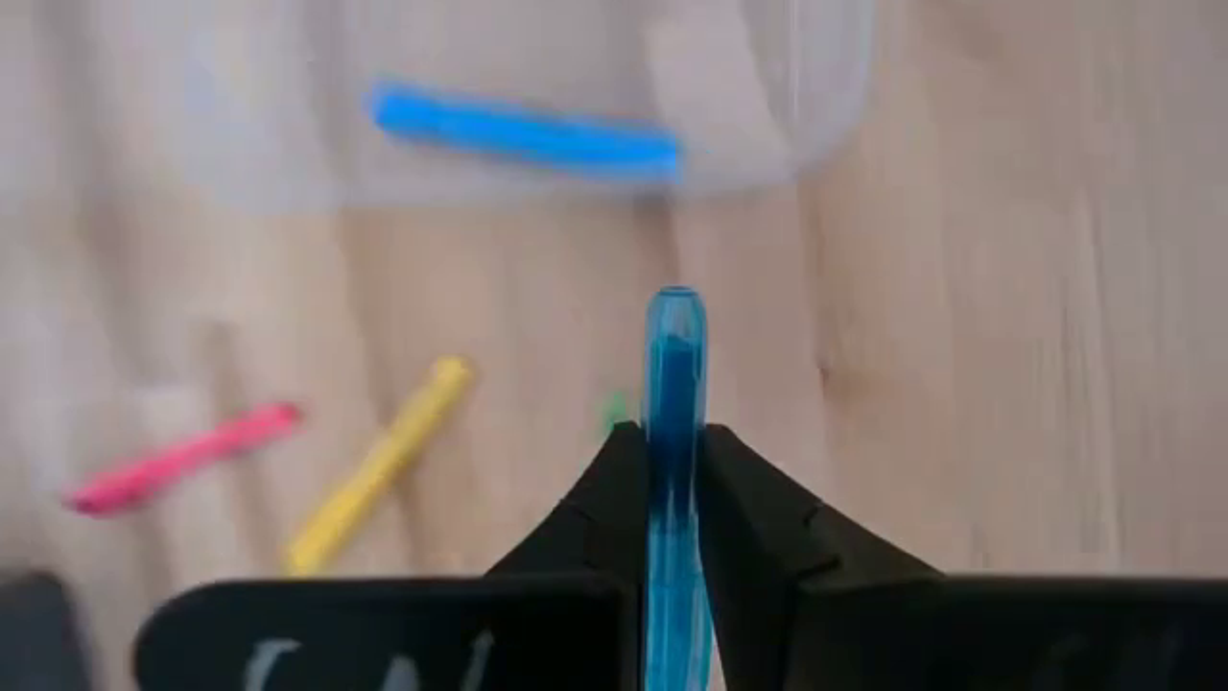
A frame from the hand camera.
<question>If you read the photo like a line of English text, does the pink marker seen at 129,482 come after or before the middle?</question>
<answer>before</answer>
<question>For a viewer looking at a mirror reflection of this photo, which item sits on the right-hand side, the blue marker seen at 595,146 or the yellow marker seen at 352,501?</question>
<answer>the yellow marker</answer>
<question>Mirror the photo across its vertical centre line. From the yellow marker seen at 352,501, which way is the pink marker seen at 129,482 now, right or left?</question>
<answer>right</answer>
